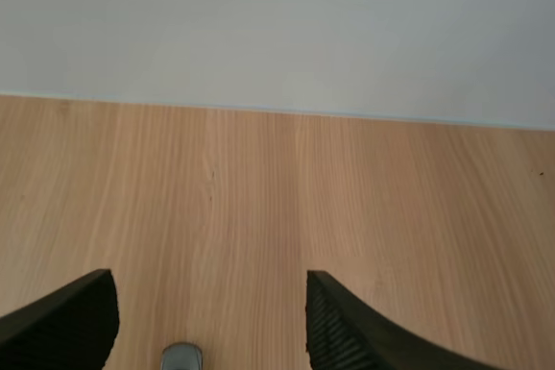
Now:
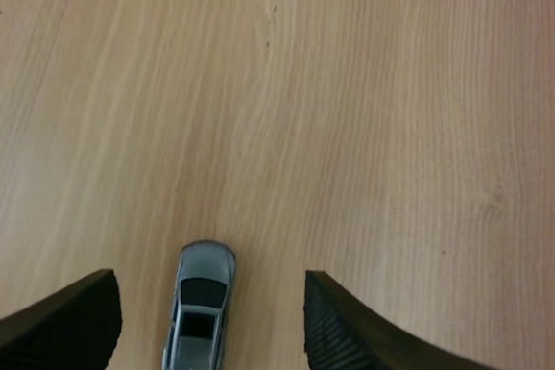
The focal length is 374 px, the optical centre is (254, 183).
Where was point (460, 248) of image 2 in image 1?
hidden
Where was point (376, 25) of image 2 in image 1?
[282, 177]
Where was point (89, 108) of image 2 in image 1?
[89, 256]
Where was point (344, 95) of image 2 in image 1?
[266, 226]
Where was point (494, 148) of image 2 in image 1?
[371, 249]
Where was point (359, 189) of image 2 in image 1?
[285, 290]
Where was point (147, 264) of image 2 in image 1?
[137, 368]
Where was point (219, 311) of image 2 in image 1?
out of view
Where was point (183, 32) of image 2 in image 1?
[153, 196]
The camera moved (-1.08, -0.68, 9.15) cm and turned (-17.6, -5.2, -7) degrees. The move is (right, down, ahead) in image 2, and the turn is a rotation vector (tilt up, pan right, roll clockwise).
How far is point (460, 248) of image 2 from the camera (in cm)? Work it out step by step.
In image 1: hidden, so can't triangulate
Depth by eye ≈ 18.9 cm
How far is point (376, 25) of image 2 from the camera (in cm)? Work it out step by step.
In image 1: (282, 177)
Lens distortion: small
With the camera's turn undone = (282, 177) rotated by (17.6, 5.2, 7) degrees = (327, 63)
Disparity in x = 327 - 376 = -49 px
Pixels from centre = 327 - 254 = 73 px
Depth = (focal length * move right - pixels from centre * move ahead) / disparity = (374 * (-1.08) - 73 * 9.15) / (-49) = (-403.92 - 667.95) / (-49) = -1071.87 / (-49) = 21.9 cm
